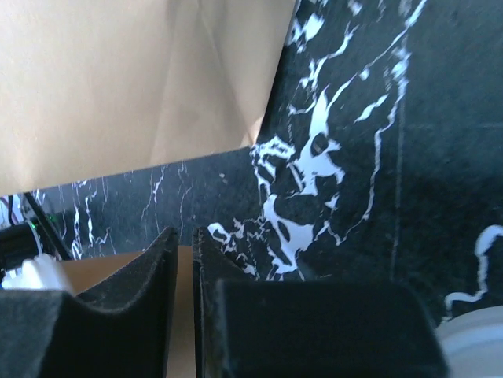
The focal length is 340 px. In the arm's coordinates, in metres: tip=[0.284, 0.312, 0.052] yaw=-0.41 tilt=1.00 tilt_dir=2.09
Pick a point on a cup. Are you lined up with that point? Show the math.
Cup: pixel (496, 346)
Where the gripper would land if lowered vertically: (240, 212)
Error right in the picture ≈ 0.104 m
Error up in the picture ≈ -0.004 m
Picture right, in the arm's axes = (cos(yaw), sin(yaw)) = (cos(-0.41), sin(-0.41)) = (0.917, -0.399)
Picture up, in the arm's axes = (-sin(yaw), cos(yaw)) = (0.399, 0.917)
Move = error right · picture right + error up · picture up = 0.104 · (0.917, -0.399) + (-0.004) · (0.399, 0.917) = (0.094, -0.045) m
New position = tip + move = (0.284, 0.312) + (0.094, -0.045) = (0.378, 0.267) m
Length of the move = √(0.094² + (-0.045)²) = 0.104 m
Lined up (within 0.02 m)? 0.104 ≥ 0.02, so no
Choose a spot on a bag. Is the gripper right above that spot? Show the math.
Bag: pixel (24, 94)
Where the gripper would land if lowered vertically: (240, 212)
Error right in the picture ≈ -0.023 m
Error up in the picture ≈ 0.059 m
Picture right, in the arm's axes = (cos(yaw), sin(yaw)) = (cos(-0.41), sin(-0.41)) = (0.917, -0.399)
Picture up, in the arm's axes = (-sin(yaw), cos(yaw)) = (0.399, 0.917)
Move = error right · picture right + error up · picture up = -0.023 · (0.917, -0.399) + 0.059 · (0.399, 0.917) = (0.002, 0.063) m
New position = tip + move = (0.284, 0.312) + (0.002, 0.063) = (0.286, 0.375) m
Length of the move = √(0.002² + 0.063²) = 0.063 m
Lined up (within 0.02 m)? 0.063 ≥ 0.02, so no
